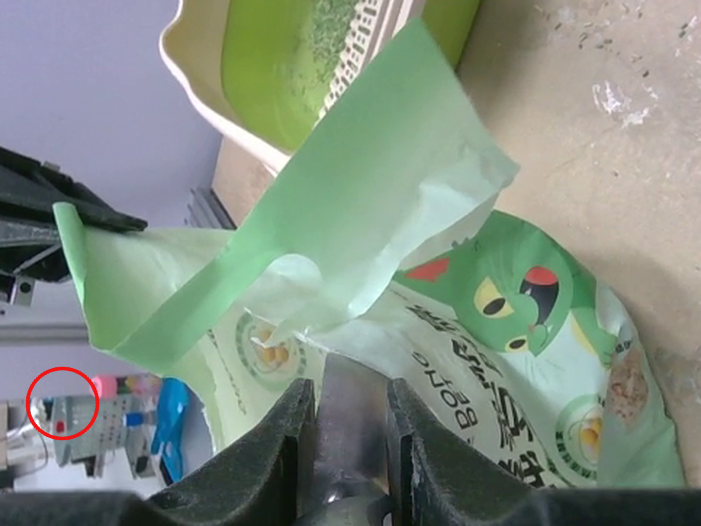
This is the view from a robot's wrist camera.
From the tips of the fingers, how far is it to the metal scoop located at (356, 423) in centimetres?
2.1
